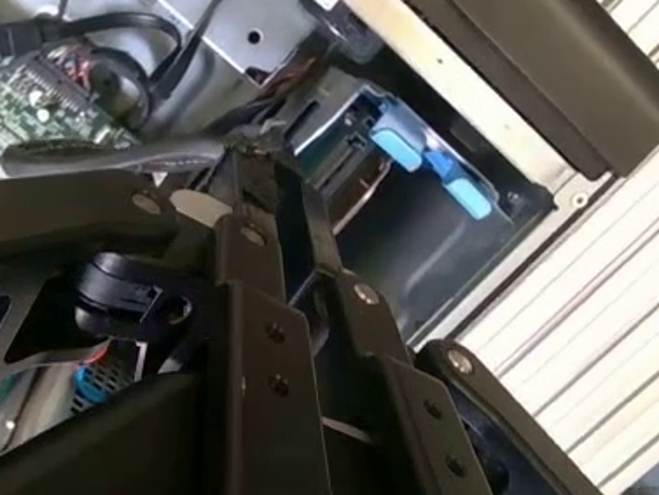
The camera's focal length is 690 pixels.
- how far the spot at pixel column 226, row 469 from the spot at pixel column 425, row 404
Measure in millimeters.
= 37
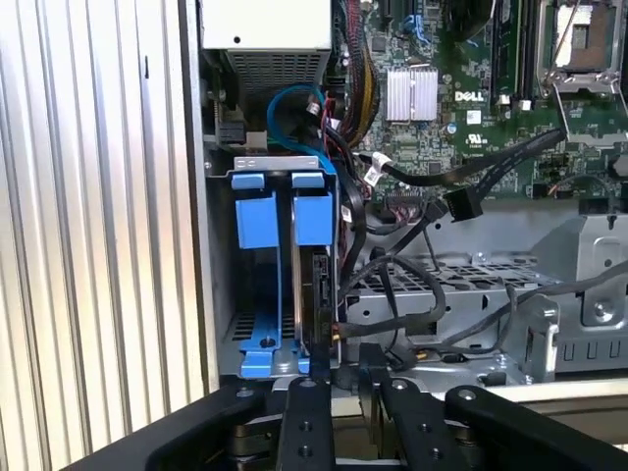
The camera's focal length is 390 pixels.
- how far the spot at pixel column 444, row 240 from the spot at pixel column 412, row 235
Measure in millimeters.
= 51
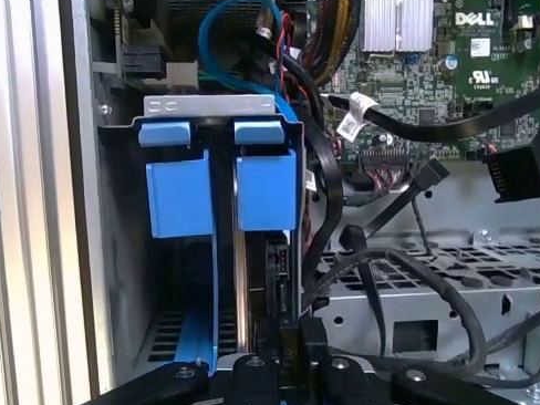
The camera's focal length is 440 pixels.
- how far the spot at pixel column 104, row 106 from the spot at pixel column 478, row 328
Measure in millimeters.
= 204
